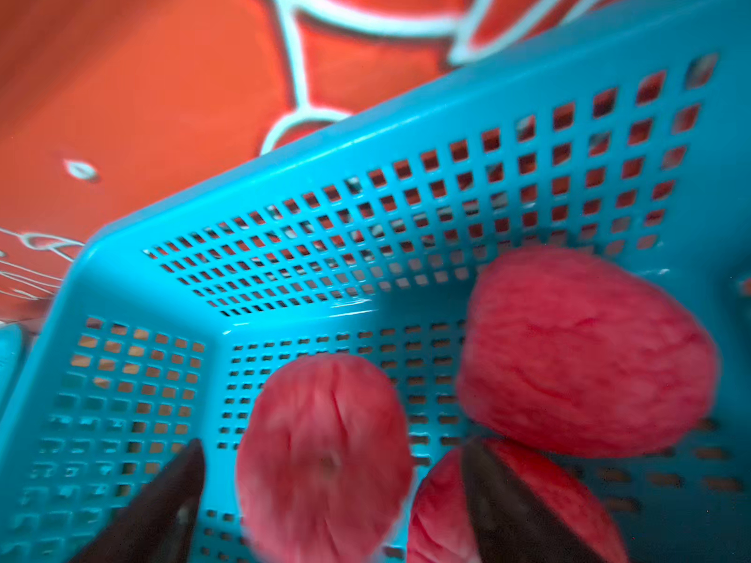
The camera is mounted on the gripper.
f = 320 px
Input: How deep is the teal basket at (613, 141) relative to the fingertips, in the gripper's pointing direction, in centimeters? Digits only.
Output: 4.8
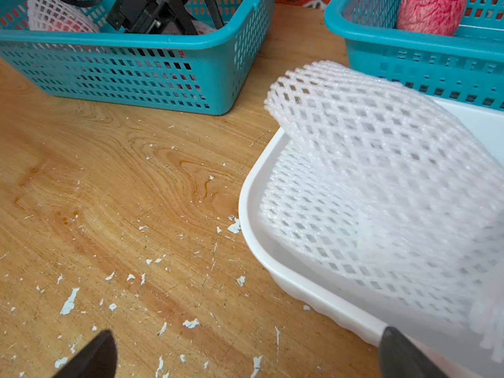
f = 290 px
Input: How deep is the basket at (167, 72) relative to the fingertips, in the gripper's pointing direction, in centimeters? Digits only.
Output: 23.9
